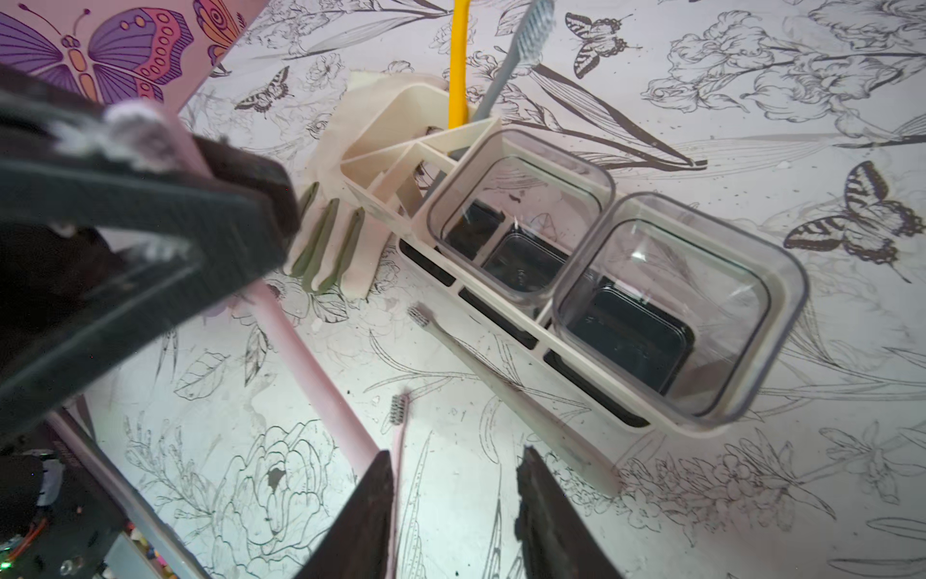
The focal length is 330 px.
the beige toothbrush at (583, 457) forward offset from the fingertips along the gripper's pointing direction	77 mm
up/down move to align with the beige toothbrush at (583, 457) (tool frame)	down: 95 mm
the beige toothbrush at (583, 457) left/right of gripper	right
